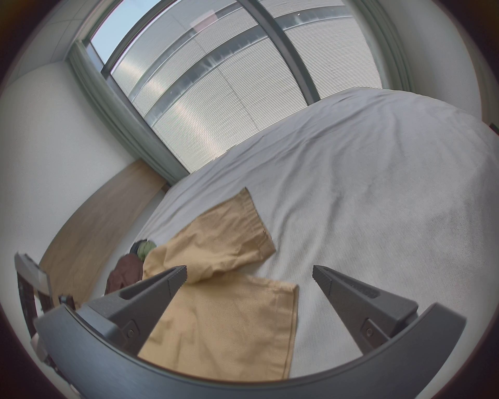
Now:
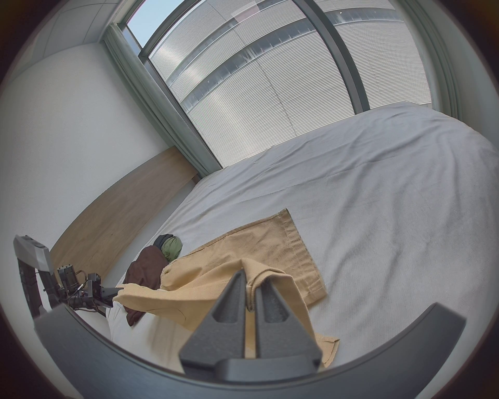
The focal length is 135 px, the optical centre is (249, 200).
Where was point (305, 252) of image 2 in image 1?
[257, 218]
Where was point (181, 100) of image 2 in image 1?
[145, 114]
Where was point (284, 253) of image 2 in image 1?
[240, 222]
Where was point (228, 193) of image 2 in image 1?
[195, 192]
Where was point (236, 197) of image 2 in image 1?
[202, 193]
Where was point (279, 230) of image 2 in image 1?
[238, 205]
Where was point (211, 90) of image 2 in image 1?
[173, 99]
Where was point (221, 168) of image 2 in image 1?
[188, 174]
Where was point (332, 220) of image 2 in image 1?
[278, 188]
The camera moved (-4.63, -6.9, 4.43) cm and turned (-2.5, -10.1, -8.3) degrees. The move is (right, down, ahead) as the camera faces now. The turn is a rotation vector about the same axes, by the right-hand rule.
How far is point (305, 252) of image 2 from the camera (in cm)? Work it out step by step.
In image 1: (257, 218)
Lens distortion: too large to triangulate
Depth by eye ≈ 23.2 cm
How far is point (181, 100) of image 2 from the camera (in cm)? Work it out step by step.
In image 1: (145, 114)
Lens distortion: too large to triangulate
Depth by eye ≈ 105.3 cm
